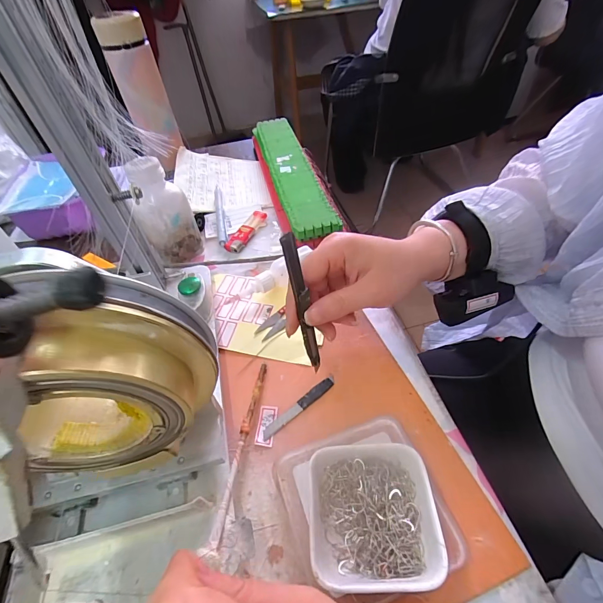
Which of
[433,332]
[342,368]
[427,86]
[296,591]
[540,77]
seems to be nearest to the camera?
[296,591]

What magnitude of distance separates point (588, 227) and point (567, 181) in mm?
44

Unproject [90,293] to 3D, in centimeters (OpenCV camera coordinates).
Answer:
(-6.8, -0.3, 10.9)

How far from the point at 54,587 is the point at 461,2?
4.192 ft

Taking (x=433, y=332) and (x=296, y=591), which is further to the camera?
(x=433, y=332)

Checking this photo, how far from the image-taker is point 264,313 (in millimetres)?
378

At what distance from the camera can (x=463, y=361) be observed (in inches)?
17.02

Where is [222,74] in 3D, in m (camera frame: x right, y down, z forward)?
(-0.344, -0.989, 1.477)

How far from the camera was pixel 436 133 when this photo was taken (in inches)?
48.02

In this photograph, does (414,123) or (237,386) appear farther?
(414,123)

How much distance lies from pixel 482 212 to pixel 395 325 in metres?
0.134

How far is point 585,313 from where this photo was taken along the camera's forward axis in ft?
0.811

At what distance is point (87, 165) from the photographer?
0.272 metres

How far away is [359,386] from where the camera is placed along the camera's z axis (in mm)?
314

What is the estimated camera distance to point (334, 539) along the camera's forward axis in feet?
0.755

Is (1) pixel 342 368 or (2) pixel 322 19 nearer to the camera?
(1) pixel 342 368

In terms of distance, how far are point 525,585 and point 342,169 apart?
5.543 ft

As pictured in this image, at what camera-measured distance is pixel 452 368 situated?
16.91 inches

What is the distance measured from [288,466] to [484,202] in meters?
0.289

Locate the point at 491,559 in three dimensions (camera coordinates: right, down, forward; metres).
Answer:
(0.126, 0.170, 0.225)

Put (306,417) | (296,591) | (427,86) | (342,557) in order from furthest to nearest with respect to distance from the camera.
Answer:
(427,86) → (306,417) → (342,557) → (296,591)

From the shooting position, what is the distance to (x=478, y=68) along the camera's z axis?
1062mm

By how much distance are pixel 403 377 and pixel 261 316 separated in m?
0.160
